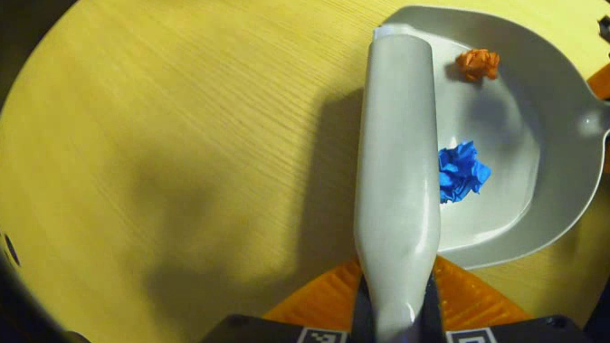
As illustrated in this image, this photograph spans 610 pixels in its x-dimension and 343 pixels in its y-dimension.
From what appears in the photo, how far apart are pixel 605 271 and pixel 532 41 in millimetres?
251

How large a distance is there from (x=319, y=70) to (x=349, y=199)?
108 millimetres

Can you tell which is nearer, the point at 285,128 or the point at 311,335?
the point at 311,335

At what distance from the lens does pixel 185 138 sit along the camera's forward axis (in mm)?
204

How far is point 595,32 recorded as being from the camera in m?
0.156

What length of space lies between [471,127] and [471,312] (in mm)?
147

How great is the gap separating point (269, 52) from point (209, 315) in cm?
23.3

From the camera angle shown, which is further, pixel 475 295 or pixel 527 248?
pixel 527 248

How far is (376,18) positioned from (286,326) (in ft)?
0.772

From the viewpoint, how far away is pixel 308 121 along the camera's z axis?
0.198 m

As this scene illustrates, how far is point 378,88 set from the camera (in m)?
0.122

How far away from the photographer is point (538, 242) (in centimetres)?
12.7

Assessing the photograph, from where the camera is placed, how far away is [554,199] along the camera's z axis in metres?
0.140

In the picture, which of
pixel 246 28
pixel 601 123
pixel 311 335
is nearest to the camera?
pixel 311 335

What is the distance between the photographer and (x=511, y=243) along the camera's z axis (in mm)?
142

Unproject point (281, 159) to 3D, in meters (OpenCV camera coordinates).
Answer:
(-0.016, -0.009, 0.196)

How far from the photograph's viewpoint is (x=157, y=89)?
214 millimetres

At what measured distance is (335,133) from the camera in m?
0.193

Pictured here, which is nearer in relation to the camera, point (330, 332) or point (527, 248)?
point (330, 332)

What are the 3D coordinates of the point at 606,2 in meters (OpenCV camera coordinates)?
(0.368, -0.239, 0.147)

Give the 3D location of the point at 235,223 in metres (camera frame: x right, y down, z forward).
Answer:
(-0.048, 0.040, 0.191)

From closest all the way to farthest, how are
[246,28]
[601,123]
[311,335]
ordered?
1. [311,335]
2. [601,123]
3. [246,28]

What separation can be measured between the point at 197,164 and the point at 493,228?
0.687 feet
